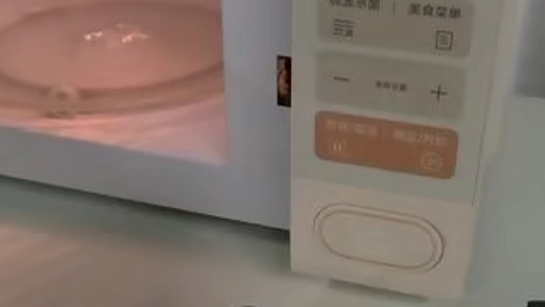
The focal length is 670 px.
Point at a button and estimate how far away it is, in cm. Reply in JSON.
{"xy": [385, 237], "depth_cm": 29.2}
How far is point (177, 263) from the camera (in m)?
0.331
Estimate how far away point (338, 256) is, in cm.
30.2
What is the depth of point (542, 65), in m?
0.623
